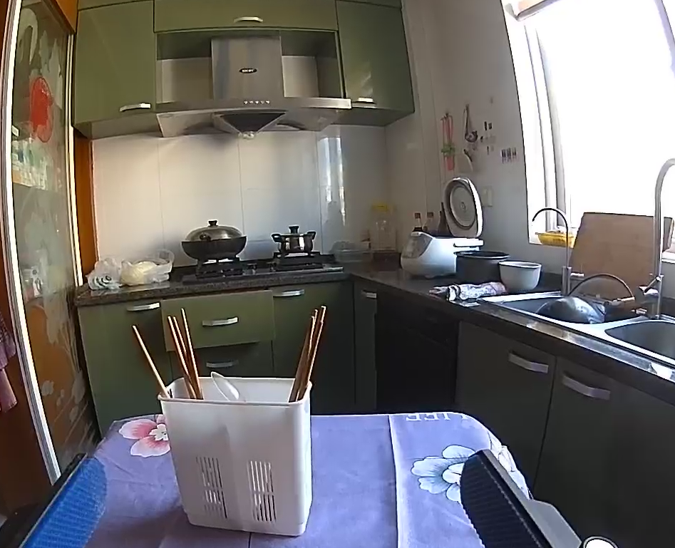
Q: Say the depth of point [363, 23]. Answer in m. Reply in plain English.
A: The camera sees point [363, 23] at a depth of 2.170 m.
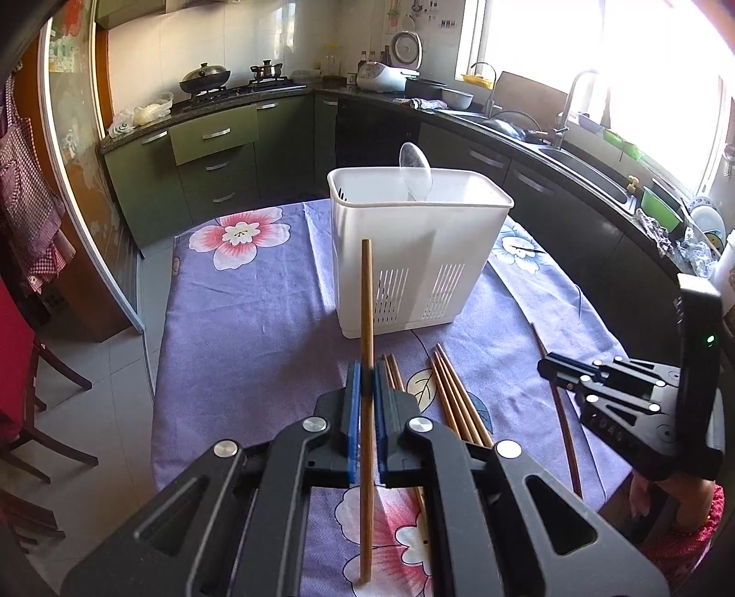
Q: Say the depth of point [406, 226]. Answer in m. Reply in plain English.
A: The camera sees point [406, 226] at a depth of 0.192 m.
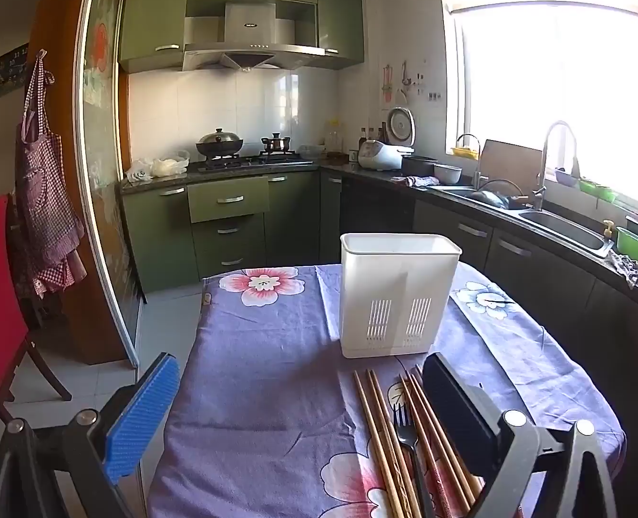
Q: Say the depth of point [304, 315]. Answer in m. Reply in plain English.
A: The camera sees point [304, 315] at a depth of 0.478 m.
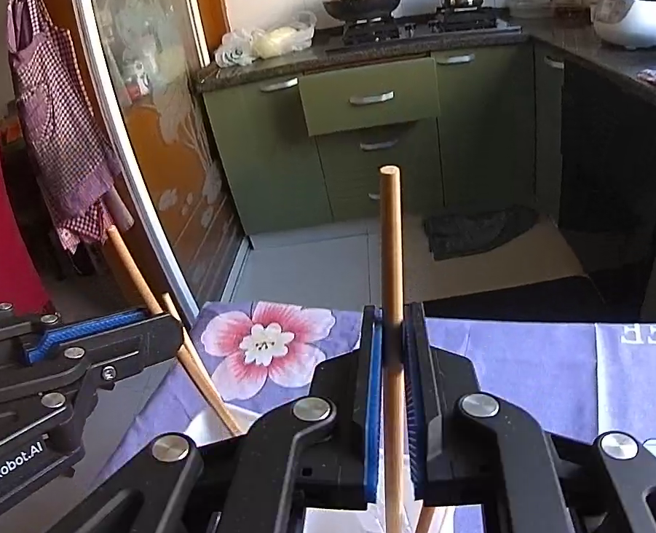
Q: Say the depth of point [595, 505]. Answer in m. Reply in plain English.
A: The camera sees point [595, 505] at a depth of 0.061 m.
